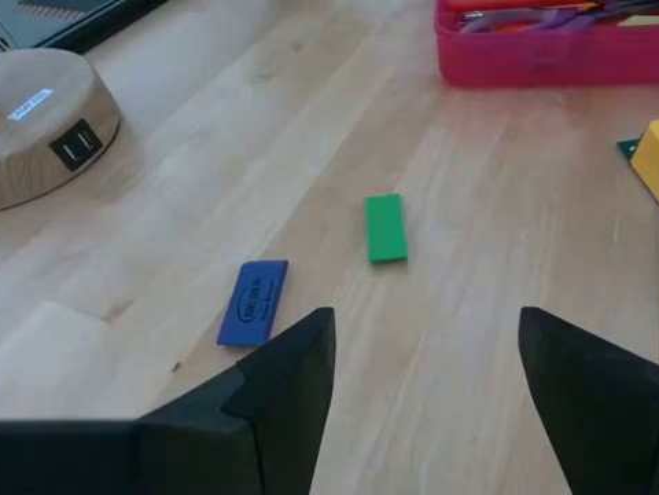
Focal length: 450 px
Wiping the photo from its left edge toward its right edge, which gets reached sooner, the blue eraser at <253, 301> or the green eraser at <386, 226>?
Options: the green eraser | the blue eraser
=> the blue eraser
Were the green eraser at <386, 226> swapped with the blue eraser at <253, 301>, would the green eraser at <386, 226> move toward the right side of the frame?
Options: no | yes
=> no
